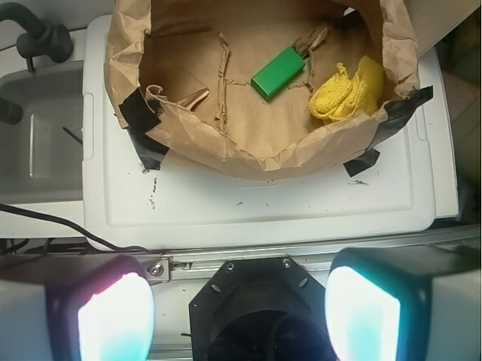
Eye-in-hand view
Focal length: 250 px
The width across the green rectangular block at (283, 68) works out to 3.0 centimeters.
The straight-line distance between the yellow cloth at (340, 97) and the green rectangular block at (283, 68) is 7.5 centimeters.
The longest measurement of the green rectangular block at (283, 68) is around 6.4 centimeters.
